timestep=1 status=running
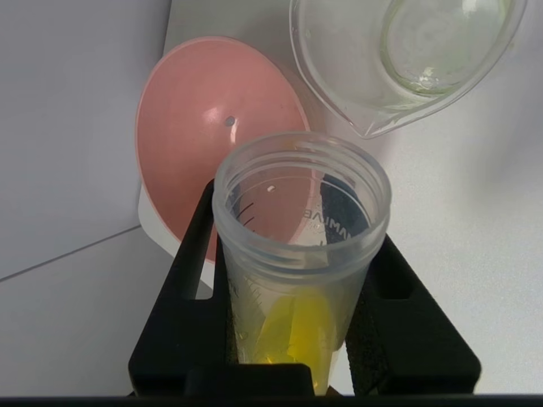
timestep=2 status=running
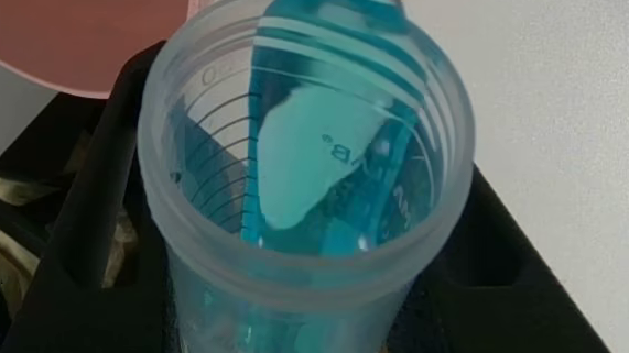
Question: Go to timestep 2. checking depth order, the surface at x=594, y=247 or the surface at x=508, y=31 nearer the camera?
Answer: the surface at x=508, y=31

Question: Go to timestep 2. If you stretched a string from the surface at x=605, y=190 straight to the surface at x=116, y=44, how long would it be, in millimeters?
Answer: 179 millimetres

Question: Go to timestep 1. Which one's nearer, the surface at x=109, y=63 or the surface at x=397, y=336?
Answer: the surface at x=397, y=336

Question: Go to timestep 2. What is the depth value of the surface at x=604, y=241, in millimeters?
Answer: 293 millimetres

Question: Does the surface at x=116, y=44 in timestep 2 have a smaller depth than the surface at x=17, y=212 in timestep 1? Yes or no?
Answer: yes

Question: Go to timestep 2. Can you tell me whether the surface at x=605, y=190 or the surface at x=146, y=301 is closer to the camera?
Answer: the surface at x=146, y=301

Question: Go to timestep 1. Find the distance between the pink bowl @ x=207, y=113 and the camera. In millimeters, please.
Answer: 285 millimetres

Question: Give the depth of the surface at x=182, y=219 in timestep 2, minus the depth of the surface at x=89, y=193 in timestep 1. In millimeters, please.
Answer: -261 millimetres

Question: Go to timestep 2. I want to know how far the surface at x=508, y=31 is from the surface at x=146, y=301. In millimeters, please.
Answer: 189 millimetres

